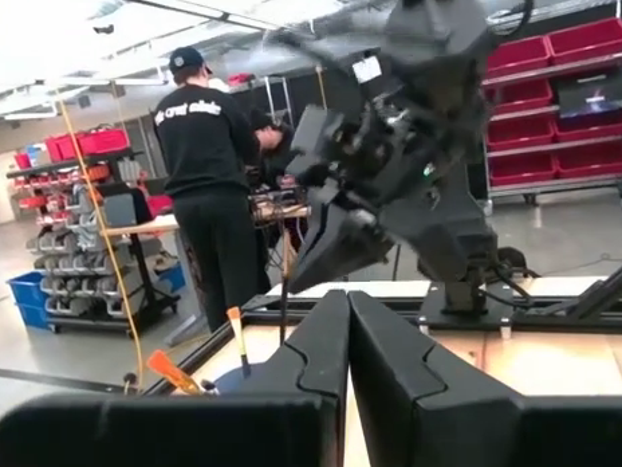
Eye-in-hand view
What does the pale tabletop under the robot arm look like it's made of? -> Wood
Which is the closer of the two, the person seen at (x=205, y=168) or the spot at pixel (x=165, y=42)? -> the person seen at (x=205, y=168)
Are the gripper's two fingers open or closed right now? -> Closed
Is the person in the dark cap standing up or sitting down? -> The person in the dark cap is standing up.
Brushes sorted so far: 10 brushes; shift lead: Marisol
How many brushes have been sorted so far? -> So far, 10 brushes have been sorted.
